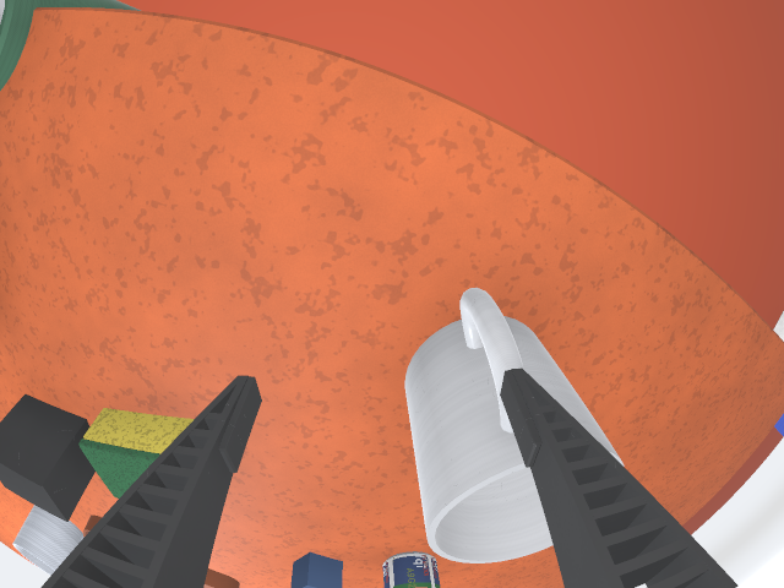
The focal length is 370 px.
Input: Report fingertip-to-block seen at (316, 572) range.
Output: 29.4 cm
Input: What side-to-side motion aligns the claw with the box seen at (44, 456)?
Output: Left: 24.0 cm
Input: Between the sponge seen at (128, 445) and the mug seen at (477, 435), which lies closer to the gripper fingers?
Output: The mug
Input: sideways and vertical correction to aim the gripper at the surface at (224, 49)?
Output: Left: 6.6 cm; up: 10.6 cm
